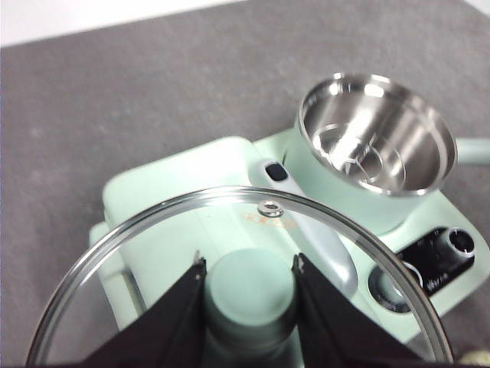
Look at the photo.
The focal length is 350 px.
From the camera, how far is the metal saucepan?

Approximately 0.410 metres.

